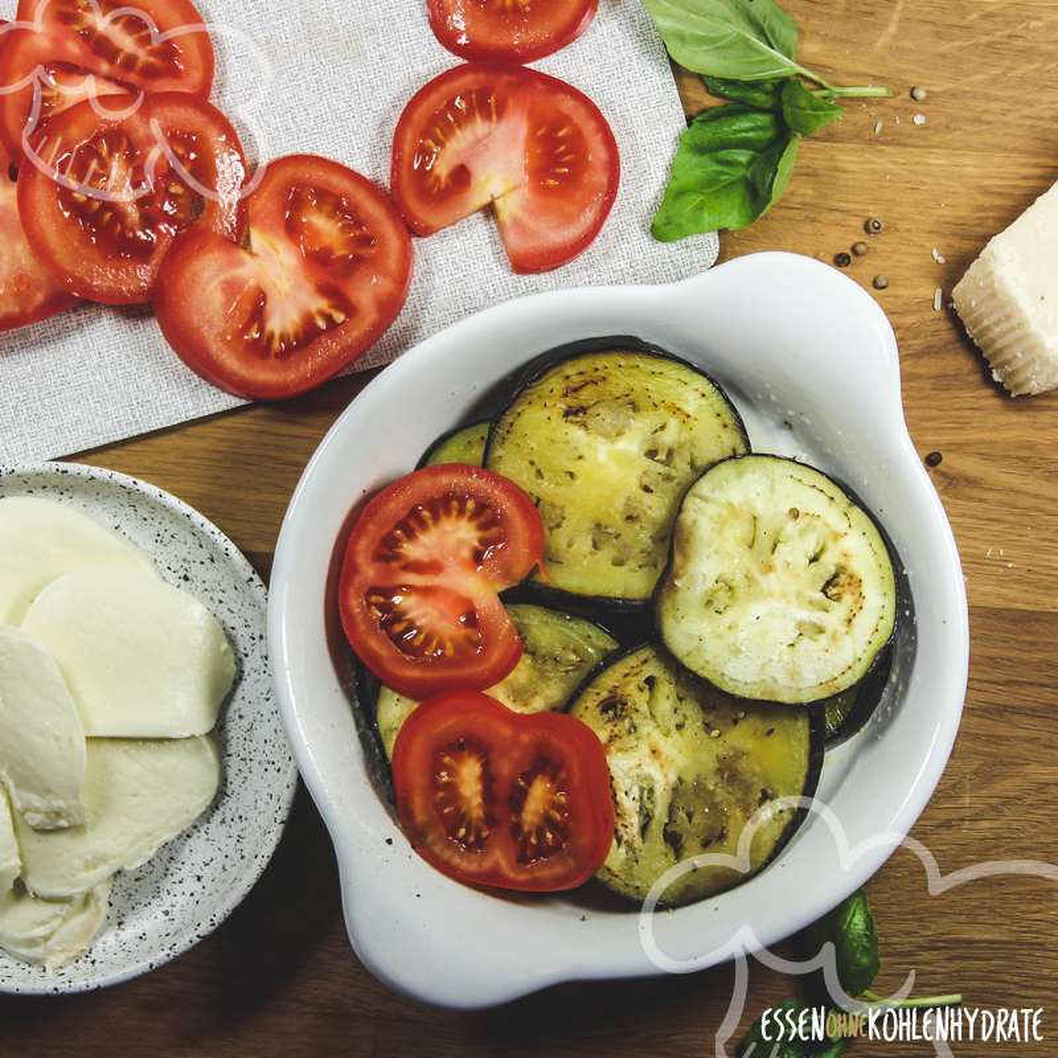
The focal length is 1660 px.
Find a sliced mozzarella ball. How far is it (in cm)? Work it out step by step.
Pixel: (134, 653)
Edge pixels: (41, 593), (218, 709)
Span in the image = sqrt((218 - 41)**2 + (709 - 593)**2) = 212 px
Actual span ~ 6.5 cm
Depth = focal length * actual span / span in the image = 1660 * 6.5 / 212 = 50.9 cm
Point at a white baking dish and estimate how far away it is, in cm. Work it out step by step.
Pixel: (788, 407)
Edge pixels: (397, 984), (847, 281)
Span in the image = sqrt((847 - 397)**2 + (984 - 281)**2) = 835 px
Actual span ~ 23.3 cm
Depth = focal length * actual span / span in the image = 1660 * 23.3 / 835 = 46.3 cm
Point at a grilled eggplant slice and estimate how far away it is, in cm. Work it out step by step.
Pixel: (694, 774)
Edge pixels: (623, 657), (753, 872)
Span in the image = sqrt((753 - 623)**2 + (872 - 657)**2) = 251 px
Actual span ~ 7.1 cm
Depth = focal length * actual span / span in the image = 1660 * 7.1 / 251 = 47.0 cm
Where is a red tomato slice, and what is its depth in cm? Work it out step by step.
Pixel: (287, 282)
Edge pixels: (184, 361), (390, 205)
Span in the image = sqrt((390 - 184)**2 + (361 - 205)**2) = 258 px
Actual span ~ 8.1 cm
Depth = focal length * actual span / span in the image = 1660 * 8.1 / 258 = 52.1 cm
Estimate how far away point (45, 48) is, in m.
0.524
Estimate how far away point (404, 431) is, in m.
0.482
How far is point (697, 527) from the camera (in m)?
0.456
